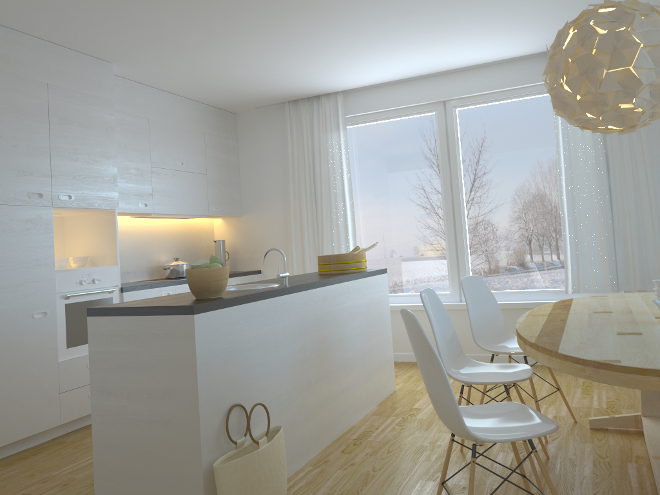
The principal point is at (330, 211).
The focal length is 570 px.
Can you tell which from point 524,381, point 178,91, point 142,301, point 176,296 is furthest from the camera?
point 178,91

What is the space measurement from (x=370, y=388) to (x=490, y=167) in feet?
7.94

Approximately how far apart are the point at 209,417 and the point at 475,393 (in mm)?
2470

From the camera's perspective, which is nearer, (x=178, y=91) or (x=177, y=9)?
(x=177, y=9)

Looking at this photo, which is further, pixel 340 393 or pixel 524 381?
pixel 524 381

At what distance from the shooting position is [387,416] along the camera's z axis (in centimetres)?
380

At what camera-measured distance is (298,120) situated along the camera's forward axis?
5.98m

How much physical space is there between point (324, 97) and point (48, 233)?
3.04 meters

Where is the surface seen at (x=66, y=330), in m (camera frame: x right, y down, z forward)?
(-1.80, 0.82, 3.91)

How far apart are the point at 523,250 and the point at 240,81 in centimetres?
299

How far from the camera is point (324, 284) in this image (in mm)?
3460

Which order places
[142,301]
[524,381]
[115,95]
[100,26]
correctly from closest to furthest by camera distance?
[142,301]
[100,26]
[524,381]
[115,95]

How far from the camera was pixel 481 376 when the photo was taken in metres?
2.88

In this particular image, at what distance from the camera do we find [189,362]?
2.33m

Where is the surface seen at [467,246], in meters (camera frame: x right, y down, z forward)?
(1.29, 0.33, 5.34)

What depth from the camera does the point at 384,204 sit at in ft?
18.8

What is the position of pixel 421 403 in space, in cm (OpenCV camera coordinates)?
(65, 136, 405)

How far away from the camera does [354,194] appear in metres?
5.86

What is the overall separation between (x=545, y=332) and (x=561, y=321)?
0.29 meters

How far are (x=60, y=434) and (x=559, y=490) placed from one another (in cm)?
316

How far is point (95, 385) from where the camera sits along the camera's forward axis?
8.35 feet

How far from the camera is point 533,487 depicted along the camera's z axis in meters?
2.58

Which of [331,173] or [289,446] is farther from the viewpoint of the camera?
[331,173]
